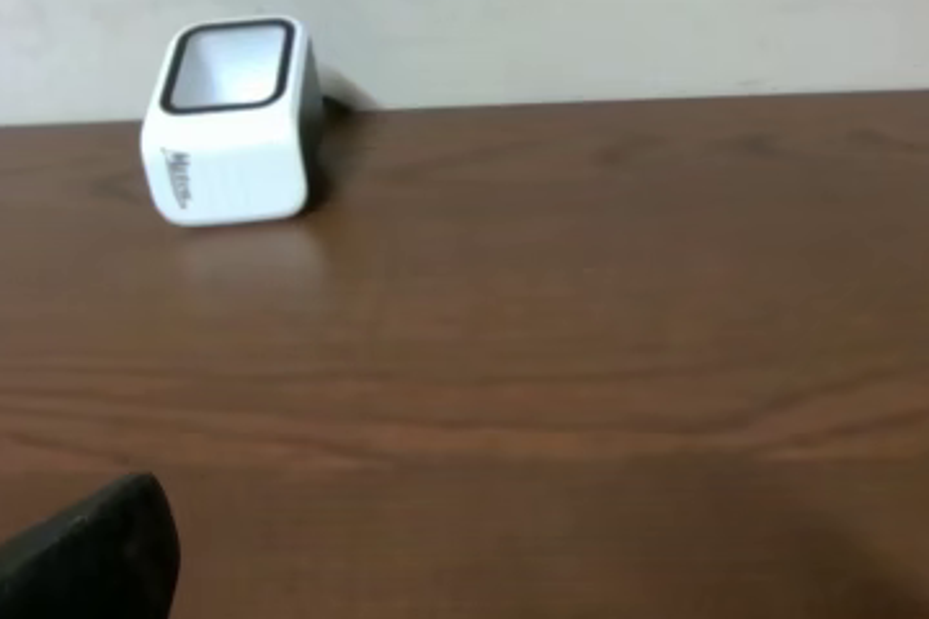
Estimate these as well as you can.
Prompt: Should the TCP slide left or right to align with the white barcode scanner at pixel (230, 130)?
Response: left

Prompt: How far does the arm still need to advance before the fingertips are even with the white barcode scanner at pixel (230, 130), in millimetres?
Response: 370

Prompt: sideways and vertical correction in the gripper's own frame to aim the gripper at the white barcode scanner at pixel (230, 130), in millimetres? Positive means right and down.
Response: [-193, 68]

